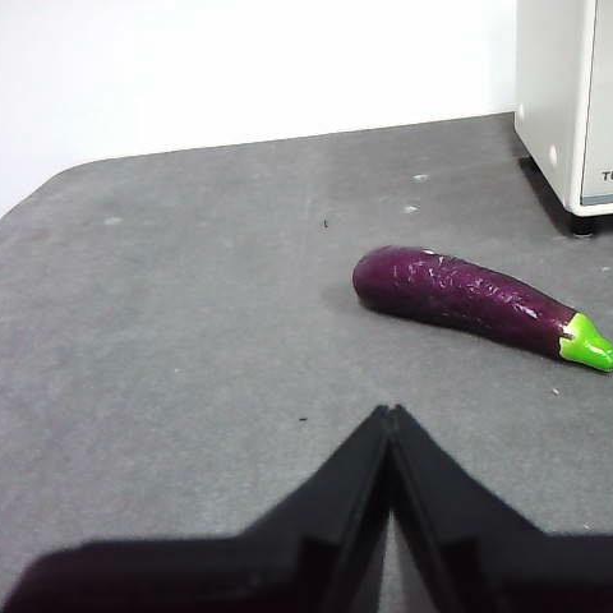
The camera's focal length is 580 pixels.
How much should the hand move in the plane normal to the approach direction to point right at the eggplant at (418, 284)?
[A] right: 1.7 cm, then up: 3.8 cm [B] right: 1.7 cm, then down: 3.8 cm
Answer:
[B] right: 1.7 cm, then down: 3.8 cm
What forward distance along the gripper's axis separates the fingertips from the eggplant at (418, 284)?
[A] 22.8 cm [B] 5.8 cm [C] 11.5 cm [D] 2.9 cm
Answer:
[A] 22.8 cm
